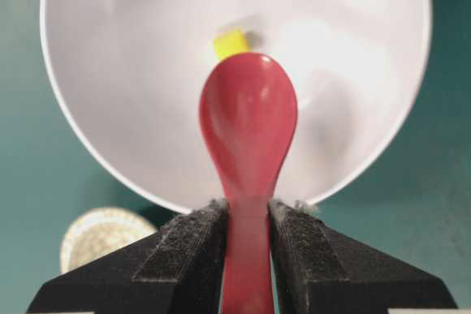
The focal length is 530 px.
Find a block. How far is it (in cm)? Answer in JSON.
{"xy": [230, 41], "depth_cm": 23.1}
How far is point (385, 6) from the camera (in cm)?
21.7
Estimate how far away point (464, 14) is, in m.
0.245
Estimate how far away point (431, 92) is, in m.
0.258
